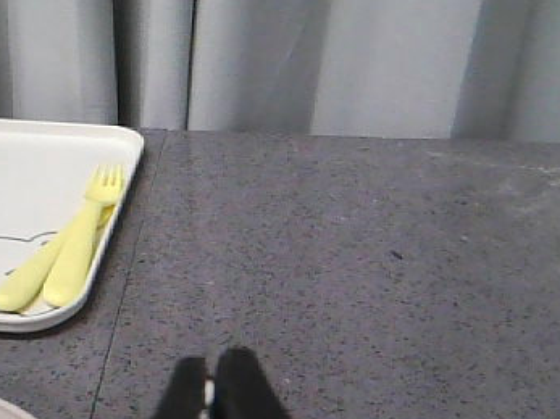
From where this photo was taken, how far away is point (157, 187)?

Its depth is about 586 millimetres.

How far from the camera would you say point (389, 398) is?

Around 403 millimetres.

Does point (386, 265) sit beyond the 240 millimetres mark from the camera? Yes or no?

Yes.

